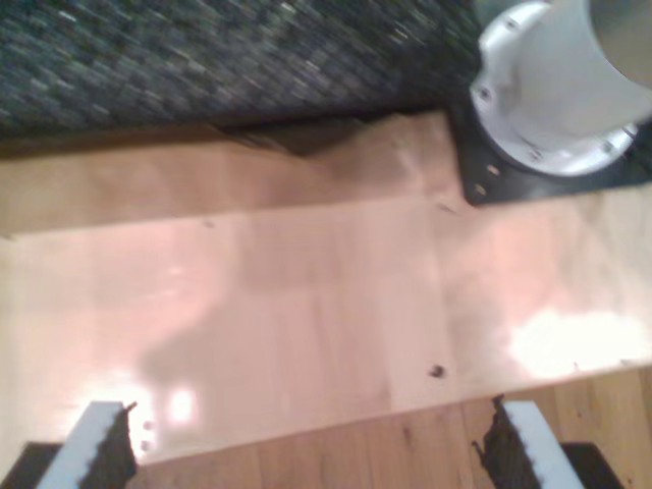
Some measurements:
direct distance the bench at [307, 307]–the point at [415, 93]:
0.147 m.
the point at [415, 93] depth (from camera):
0.320 m.
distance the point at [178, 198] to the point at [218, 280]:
0.056 m.
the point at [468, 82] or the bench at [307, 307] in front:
The point at [468, 82].
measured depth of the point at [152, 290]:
0.373 m.
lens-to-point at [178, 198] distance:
0.382 m.
